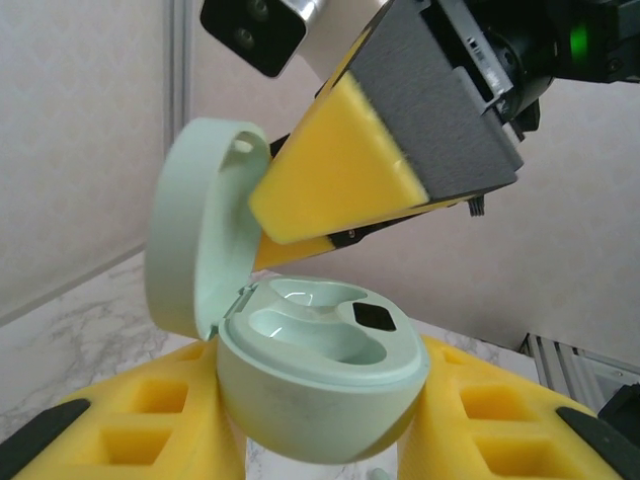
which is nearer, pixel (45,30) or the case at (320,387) The case at (320,387)
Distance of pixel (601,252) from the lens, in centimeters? Approx. 61.8 cm
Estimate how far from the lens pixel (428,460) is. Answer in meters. Approx. 0.060 m
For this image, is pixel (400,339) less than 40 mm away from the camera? No
